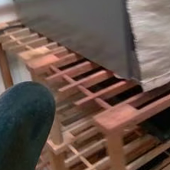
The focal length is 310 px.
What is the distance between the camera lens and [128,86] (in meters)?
0.46

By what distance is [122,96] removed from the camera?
469 mm

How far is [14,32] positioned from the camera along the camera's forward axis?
739mm

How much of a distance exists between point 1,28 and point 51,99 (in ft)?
2.28

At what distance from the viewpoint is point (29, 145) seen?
0.09m

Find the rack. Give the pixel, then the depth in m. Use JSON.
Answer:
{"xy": [128, 122], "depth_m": 0.399}

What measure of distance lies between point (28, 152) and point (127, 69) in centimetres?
37.4

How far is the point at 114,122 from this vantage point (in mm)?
398

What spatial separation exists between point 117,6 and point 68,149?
0.36 metres

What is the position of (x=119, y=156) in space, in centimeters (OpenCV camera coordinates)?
(4.8, 9.8, 42.9)

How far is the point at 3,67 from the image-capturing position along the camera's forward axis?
79.6 cm

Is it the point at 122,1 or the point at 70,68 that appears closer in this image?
the point at 122,1

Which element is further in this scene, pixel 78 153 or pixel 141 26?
pixel 78 153

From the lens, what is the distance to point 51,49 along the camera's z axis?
0.61m

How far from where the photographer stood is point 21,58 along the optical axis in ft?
2.06

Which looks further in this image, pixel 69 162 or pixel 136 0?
pixel 69 162

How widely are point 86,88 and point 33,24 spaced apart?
1.026 feet

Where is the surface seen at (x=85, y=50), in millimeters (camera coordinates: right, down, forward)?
(2, -63, 561)
